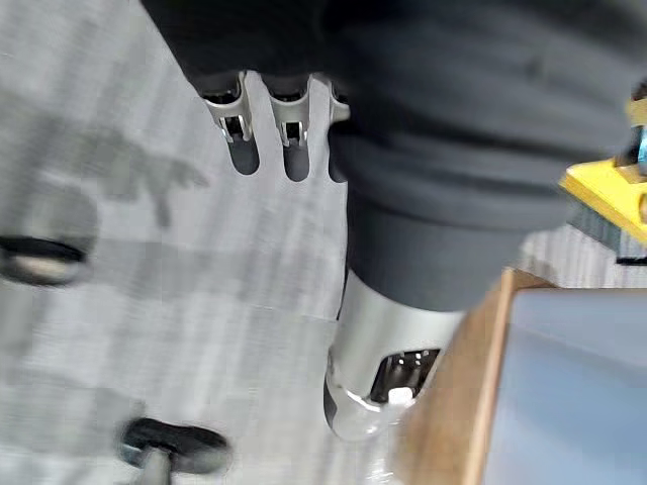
**Question:** Depth ordering question: the point at (301,20) in front of the point at (82,248) relative to the camera? True or false?
**Answer:** True.

**Question:** Taking depth into account, what's the distance between the point at (301,20) and the point at (82,248) in centimetres?
**Answer:** Close to 54.5 cm.

**Question:** Verify: the point at (148,150) has smaller depth from the camera than the point at (228,83). True or false?
**Answer:** False.

**Question:** How far is the point at (177,40) from me, looking through this camera in centimetres?
**Answer:** 8.1 cm.

